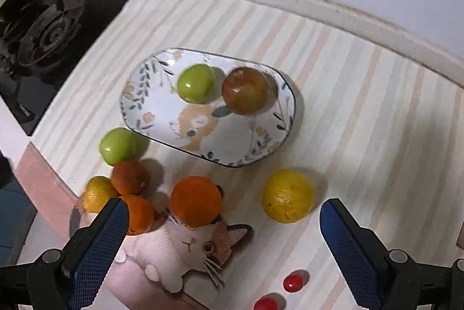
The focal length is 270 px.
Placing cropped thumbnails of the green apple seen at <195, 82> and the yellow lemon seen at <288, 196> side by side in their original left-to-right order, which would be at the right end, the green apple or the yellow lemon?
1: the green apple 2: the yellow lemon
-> 2
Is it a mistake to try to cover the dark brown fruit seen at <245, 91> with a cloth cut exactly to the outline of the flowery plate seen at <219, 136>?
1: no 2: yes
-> 1
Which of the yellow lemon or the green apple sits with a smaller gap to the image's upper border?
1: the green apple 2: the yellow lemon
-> 1
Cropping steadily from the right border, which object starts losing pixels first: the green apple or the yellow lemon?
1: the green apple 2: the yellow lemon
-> 2
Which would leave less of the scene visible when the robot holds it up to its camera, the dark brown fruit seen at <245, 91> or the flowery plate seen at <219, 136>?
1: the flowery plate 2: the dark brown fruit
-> 1
